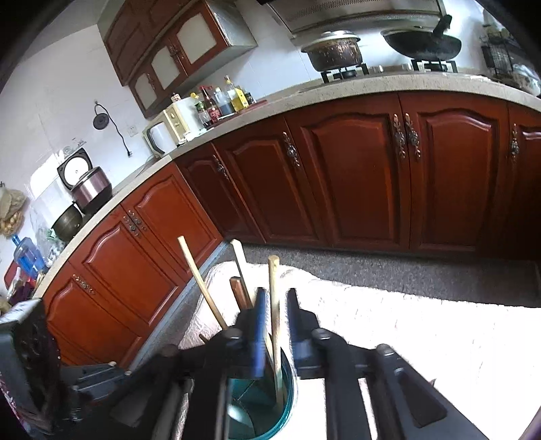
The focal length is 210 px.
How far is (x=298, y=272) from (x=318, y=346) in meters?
0.247

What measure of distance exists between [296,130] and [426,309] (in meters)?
0.672

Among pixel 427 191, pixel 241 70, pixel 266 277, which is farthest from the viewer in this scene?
pixel 241 70

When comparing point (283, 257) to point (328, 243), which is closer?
point (328, 243)

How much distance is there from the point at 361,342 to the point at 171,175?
1.230m

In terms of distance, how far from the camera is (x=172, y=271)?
114.7 cm

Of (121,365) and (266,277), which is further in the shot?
(121,365)

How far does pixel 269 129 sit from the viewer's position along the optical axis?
0.702 metres

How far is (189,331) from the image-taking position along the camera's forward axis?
348 mm

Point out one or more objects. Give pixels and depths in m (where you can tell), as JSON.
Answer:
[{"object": "grey floor", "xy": [406, 274], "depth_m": 0.793}, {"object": "holder", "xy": [289, 389]}, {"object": "wooden chopstick", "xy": [275, 311], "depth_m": 0.114}]

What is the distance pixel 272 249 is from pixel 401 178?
86.7 centimetres

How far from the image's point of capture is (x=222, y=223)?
132.3cm

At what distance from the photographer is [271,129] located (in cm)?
69.7

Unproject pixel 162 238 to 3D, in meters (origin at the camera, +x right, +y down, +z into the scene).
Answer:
(-0.643, 0.000, 1.079)

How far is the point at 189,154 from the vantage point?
0.989 m

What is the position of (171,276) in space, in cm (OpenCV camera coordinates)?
(-62.3, 22.9, 114.5)

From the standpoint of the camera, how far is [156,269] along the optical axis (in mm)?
1051

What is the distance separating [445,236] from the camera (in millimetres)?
626
